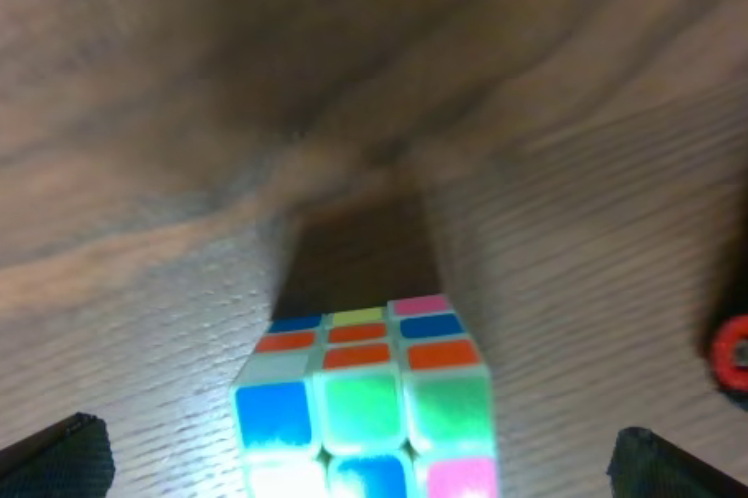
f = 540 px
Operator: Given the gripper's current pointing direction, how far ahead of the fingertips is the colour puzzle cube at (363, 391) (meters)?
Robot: That'd be 0.021 meters.
